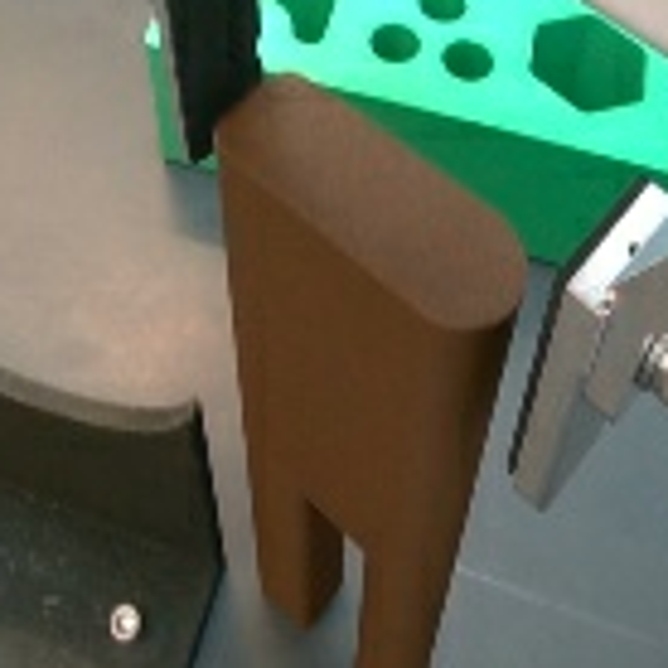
The camera is separated from the surface at x=157, y=104 by 35 cm.
The surface at x=481, y=530 lies at a distance from the surface at x=346, y=55 of about 16 cm.
Going straight from the surface at x=171, y=123 to the surface at x=171, y=210 covers 3 cm.
The surface at x=467, y=409 lies at a distance from the surface at x=60, y=288 of about 24 cm.
The surface at x=481, y=530 has a depth from the camera of 27 cm.
Looking through the camera, the surface at x=171, y=123 is about 35 cm away.
